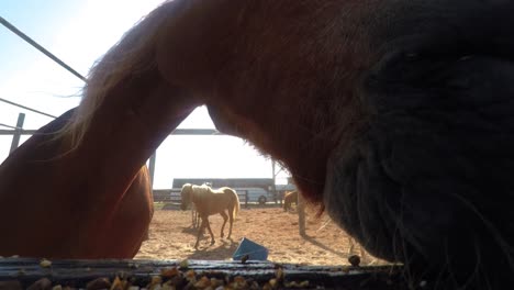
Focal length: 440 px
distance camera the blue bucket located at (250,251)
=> Measured from the camera, the blue bucket located at (250,251) is 4.80 m away.
